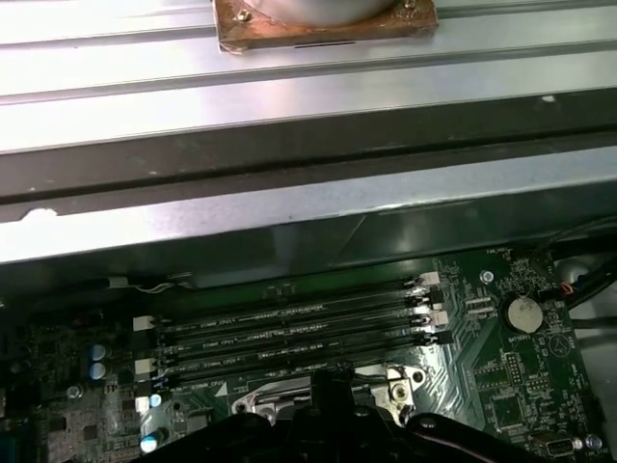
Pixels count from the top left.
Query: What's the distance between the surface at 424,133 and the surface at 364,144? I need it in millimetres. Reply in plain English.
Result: About 12 mm, straight-line.
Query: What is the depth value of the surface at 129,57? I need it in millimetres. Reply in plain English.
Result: Estimated at 264 mm.
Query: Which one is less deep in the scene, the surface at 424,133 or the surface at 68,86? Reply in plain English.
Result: The surface at 424,133 is closer to the camera.
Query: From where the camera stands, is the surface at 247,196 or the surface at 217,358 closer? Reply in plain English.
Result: The surface at 247,196, I think.
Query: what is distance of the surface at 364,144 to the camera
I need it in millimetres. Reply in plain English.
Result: Its depth is about 69 mm.
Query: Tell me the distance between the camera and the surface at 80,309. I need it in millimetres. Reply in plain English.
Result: About 200 mm from the camera.
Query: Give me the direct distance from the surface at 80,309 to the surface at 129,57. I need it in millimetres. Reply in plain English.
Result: Around 176 mm.
